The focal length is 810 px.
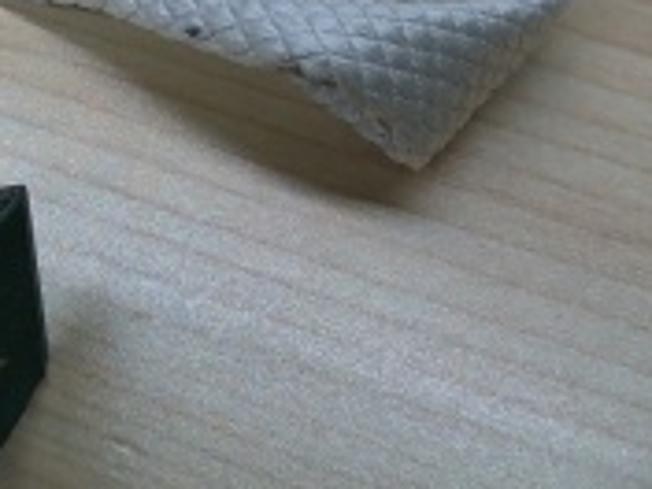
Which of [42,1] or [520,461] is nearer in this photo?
[520,461]

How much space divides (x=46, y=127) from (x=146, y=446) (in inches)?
1.80

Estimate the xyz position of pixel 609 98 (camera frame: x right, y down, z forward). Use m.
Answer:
(0.040, -0.020, 0.109)

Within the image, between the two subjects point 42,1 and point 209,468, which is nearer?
point 209,468

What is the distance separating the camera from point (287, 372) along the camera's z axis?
9.7 centimetres

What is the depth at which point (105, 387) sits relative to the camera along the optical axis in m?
0.097

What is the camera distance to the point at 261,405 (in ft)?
0.314

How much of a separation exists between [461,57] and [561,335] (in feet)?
0.116

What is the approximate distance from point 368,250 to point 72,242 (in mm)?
38

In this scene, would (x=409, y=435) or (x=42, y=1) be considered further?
(x=42, y=1)

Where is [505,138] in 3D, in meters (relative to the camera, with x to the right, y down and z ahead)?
(0.024, -0.014, 0.107)

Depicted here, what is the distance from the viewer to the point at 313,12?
0.310 ft

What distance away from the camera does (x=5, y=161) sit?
10.9cm

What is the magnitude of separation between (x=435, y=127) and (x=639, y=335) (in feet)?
0.115

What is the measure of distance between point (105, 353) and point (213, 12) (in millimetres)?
43

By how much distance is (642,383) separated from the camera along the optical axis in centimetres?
9.5

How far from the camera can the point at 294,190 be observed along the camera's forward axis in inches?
4.15

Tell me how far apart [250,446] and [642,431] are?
45mm

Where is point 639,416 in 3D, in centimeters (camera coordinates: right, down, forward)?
(3.6, 2.0, 9.4)

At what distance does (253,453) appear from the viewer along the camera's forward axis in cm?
9.4

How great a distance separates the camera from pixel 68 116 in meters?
0.111
